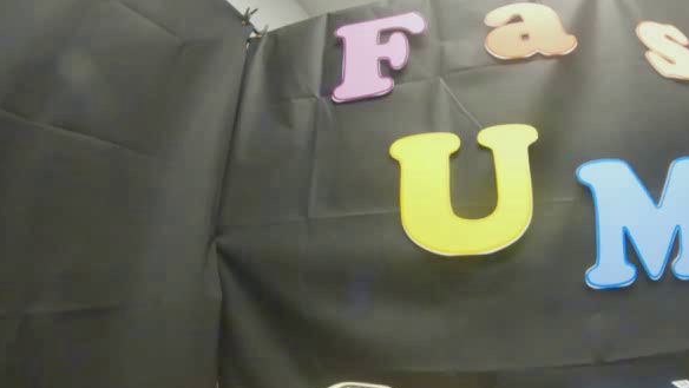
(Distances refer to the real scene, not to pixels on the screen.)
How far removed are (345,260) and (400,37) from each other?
813 mm

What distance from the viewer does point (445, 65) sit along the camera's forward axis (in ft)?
3.334

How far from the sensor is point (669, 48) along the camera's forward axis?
0.719m

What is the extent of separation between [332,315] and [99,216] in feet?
2.029

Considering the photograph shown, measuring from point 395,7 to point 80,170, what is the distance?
3.760 ft

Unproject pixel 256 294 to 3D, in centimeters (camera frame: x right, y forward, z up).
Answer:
(-24.0, 95.5, -29.6)

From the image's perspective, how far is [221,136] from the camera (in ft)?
3.797

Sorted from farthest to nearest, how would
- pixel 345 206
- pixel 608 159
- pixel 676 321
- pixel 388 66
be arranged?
pixel 388 66
pixel 345 206
pixel 608 159
pixel 676 321

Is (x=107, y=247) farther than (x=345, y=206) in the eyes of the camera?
No

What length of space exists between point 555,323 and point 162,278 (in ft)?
3.015

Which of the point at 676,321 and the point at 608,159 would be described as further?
the point at 608,159

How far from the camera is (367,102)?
3.519ft

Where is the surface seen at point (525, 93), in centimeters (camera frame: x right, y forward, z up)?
(45.5, 86.9, 31.0)

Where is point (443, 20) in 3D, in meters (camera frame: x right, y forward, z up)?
(0.298, 1.097, 0.660)

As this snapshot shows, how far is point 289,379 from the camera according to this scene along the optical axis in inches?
34.23

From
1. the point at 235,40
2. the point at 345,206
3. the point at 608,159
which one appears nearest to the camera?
the point at 608,159

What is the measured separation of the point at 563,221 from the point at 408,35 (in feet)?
2.676

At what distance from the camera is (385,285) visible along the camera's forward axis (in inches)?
32.86

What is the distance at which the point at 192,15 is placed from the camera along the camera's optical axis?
1130 millimetres

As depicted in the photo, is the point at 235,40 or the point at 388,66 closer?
the point at 388,66

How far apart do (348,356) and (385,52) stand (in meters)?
1.010

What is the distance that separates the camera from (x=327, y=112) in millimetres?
1116

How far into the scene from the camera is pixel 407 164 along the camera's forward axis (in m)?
0.923
